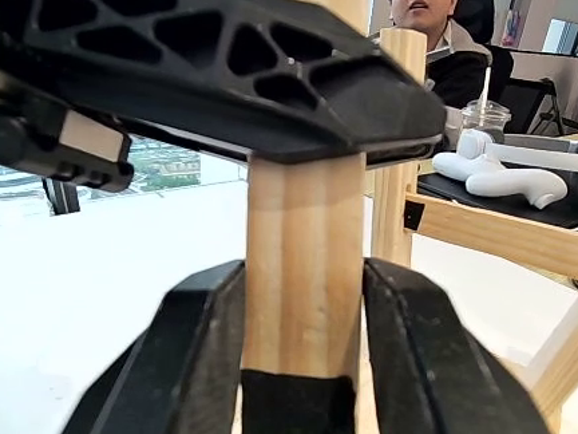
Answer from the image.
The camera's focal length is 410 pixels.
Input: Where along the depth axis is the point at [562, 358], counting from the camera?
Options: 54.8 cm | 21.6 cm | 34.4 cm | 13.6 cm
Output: 21.6 cm
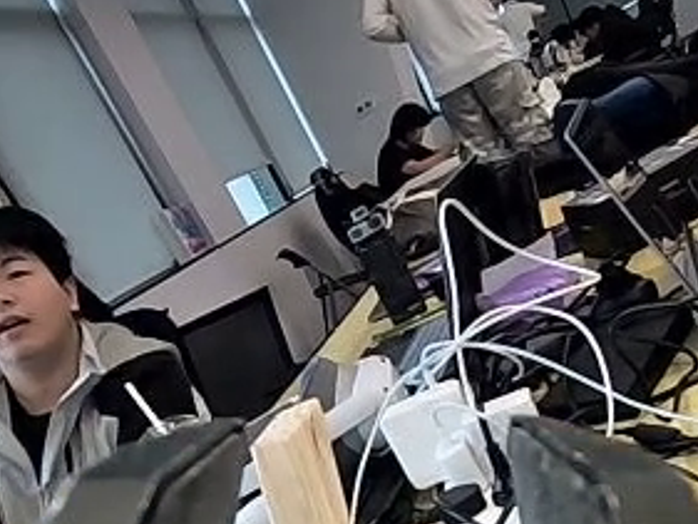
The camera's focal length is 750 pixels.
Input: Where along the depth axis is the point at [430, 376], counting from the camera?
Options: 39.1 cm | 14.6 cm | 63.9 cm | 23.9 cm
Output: 63.9 cm
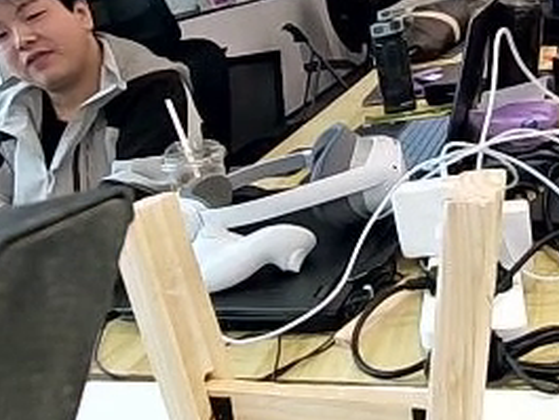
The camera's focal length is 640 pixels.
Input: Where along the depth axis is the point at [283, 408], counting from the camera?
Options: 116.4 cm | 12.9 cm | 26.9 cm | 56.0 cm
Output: 26.9 cm
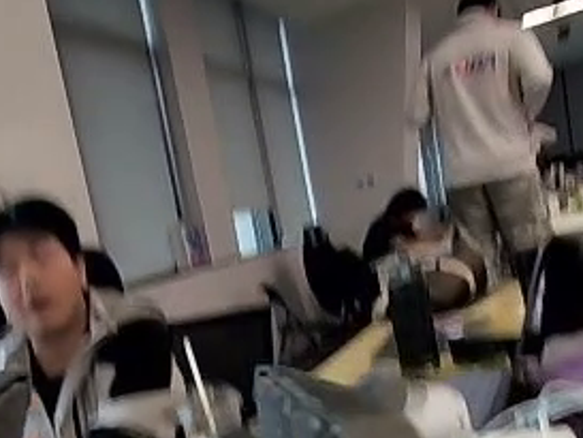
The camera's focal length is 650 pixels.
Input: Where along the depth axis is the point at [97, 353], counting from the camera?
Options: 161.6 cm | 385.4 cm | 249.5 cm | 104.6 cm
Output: 104.6 cm
